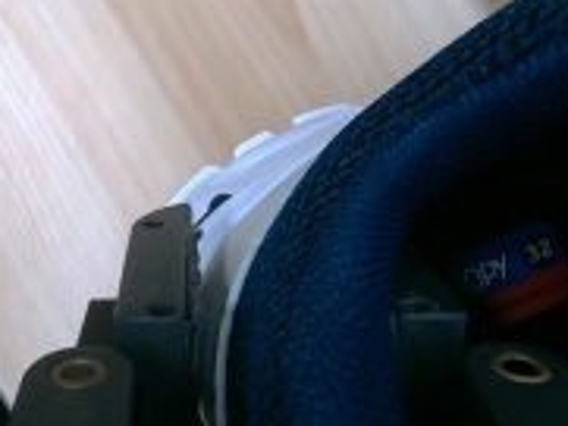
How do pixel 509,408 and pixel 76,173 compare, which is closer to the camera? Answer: Pixel 509,408
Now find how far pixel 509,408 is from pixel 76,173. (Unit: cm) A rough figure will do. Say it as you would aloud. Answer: Fourteen centimetres
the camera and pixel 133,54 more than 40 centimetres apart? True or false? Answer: False
